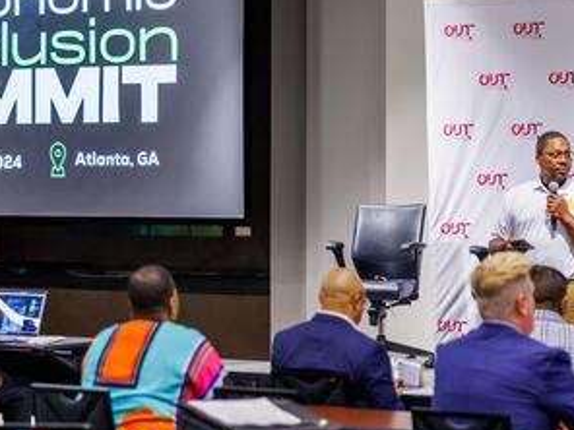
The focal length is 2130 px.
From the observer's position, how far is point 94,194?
14374mm

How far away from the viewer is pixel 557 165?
34.5 feet

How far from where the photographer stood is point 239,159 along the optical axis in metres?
13.7

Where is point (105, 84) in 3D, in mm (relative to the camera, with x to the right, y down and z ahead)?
(-1217, -879, 14349)

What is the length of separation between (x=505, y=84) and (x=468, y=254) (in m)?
1.03

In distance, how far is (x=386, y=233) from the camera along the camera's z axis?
12841mm

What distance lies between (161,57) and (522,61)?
2707mm

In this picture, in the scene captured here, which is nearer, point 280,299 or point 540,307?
point 540,307

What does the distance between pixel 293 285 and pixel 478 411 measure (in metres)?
8.05

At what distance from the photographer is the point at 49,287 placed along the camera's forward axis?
1589 centimetres

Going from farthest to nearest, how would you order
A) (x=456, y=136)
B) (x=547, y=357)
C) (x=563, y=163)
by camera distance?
(x=456, y=136) → (x=563, y=163) → (x=547, y=357)

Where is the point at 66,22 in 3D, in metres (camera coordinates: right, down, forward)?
(-1.49, -1.31, 14.49)

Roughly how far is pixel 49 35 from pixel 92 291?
82.4 inches

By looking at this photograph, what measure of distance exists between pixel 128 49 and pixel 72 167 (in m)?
0.92

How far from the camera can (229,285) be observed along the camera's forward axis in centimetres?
1495

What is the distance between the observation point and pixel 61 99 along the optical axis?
1456cm

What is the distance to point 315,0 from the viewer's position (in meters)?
14.2

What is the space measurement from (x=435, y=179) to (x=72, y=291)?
397 centimetres

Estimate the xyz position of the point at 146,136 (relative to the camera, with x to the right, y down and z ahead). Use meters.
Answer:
(-0.93, -0.52, 14.13)

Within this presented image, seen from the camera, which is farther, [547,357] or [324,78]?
[324,78]

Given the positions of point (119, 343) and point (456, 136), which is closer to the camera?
point (119, 343)

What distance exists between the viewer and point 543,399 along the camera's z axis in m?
6.41

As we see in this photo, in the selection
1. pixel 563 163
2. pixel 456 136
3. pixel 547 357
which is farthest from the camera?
pixel 456 136
